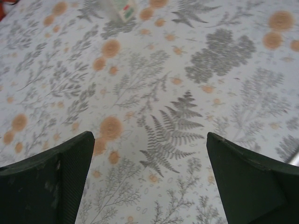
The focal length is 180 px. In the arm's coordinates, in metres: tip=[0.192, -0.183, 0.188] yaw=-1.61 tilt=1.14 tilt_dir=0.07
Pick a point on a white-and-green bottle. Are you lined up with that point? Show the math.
White-and-green bottle: at (122, 9)
Going straight down, the gripper lands at: (172, 149)
Error right in the picture: about -0.097 m
Error up in the picture: about 0.293 m
Picture right, in the arm's axes = (cos(yaw), sin(yaw)) = (cos(-1.61), sin(-1.61)) = (-0.039, -0.999)
Picture up, in the arm's axes = (-sin(yaw), cos(yaw)) = (0.999, -0.039)
Move = error right * picture right + error up * picture up = -0.097 * (-0.039, -0.999) + 0.293 * (0.999, -0.039) = (0.296, 0.085) m
Goal = tip + move = (0.192, -0.183) + (0.296, 0.085) = (0.488, -0.098) m
Distance to move = sqrt(0.296^2 + 0.085^2) = 0.308 m
Lined up (within 0.02 m)? 0.308 >= 0.02, so no
